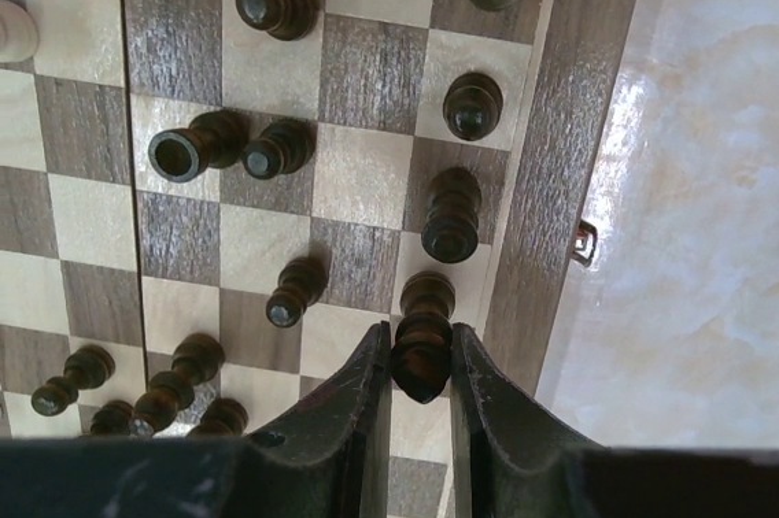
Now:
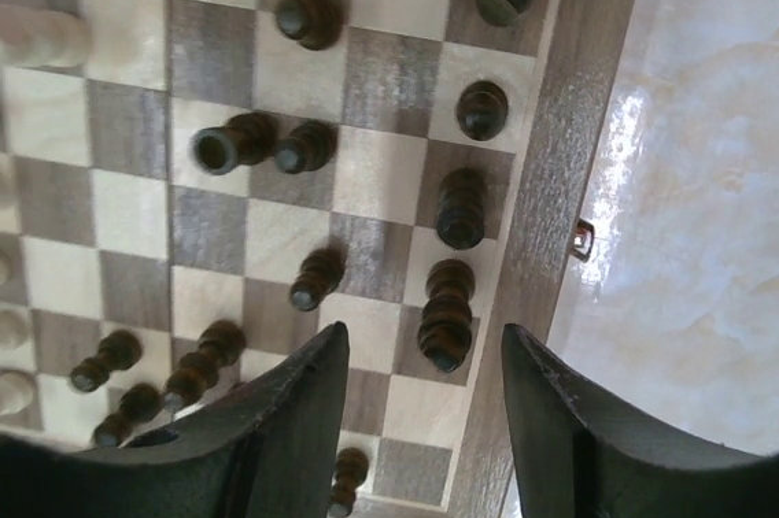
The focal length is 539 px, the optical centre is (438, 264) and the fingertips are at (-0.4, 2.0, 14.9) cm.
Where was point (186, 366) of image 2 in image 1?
[157, 387]
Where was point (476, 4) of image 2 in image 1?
out of view
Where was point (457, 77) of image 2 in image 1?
[445, 68]
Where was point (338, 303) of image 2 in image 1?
[321, 314]
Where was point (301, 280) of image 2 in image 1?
[278, 293]
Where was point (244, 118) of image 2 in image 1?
[212, 116]
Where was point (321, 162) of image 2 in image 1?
[298, 164]
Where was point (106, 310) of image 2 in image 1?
[72, 324]
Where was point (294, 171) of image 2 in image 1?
[265, 177]
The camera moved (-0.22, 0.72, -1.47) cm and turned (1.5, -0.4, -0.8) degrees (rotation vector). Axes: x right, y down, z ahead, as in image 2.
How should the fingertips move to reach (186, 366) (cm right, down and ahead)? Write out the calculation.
In image 1: (157, 387)
Lens distortion: small
Corrected for the turn = (157, 387) rotated by (-1.5, 0.4, 0.8) degrees = (158, 398)
Disparity in y = 398 − 366 = 32 px
Pixels from centre = 398 − 264 = 134 px
Depth = (focal length × move down − pixels from centre × move ahead) / disparity = (539 × 0.72 − 134 × (-1.47)) / 32 = (388.08 − (-196.98)) / 32 = 585.06 / 32 = 18.3 cm
Right of the camera = (x − centre x) × depth / focal length = (186 − 438) × 18.3 / 539 = -8.6 cm
Down from the camera = (y − centre y) × depth / focal length = (366 − 264) × 18.3 / 539 = 3.5 cm
From the fingertips = (right, down, depth) − fingertips = (-8.6, 3.5, 18.3) − (-0.4, 2.0, 14.9) = (-8.2, 1.5, 3.4) cm
Would closing now pinch that exact spot? no
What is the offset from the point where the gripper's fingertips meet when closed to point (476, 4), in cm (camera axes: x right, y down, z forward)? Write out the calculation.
In image 1: out of view, so can't triangulate
Depth by eye ≈ 15.5 cm
Right of the camera = (x − centre x) × depth / focal length = (476 − 438) × 15.5 / 539 = 1.1 cm
Down from the camera = (y − centre y) × depth / focal length = (4 − 264) × 15.5 / 539 = -7.5 cm
From the fingertips = (right, down, depth) − fingertips = (1.1, -7.5, 15.5) − (-0.4, 2.0, 14.9) = (1.5, -9.5, 0.6) cm
Would closing now pinch that exact spot? no
